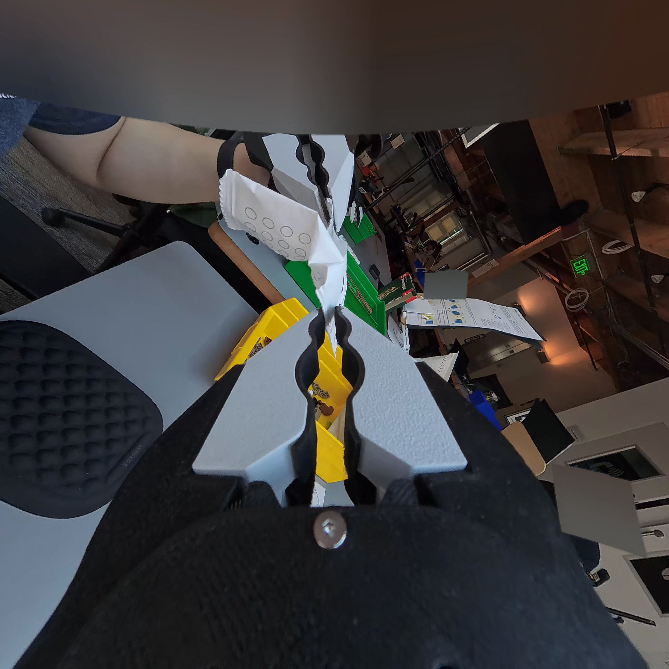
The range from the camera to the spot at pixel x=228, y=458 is 6.6 centimetres.
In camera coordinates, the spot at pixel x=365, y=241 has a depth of 177.3 centimetres.
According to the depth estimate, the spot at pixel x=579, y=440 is 407.9 centimetres from the camera.
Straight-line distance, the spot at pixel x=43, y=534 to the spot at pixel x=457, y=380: 247.0 centimetres.
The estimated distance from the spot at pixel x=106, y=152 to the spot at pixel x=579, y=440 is 563.9 centimetres.
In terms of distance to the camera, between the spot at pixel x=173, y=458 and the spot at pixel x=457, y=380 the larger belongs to the spot at pixel x=457, y=380.
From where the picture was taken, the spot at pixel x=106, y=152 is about 33.4 centimetres away.
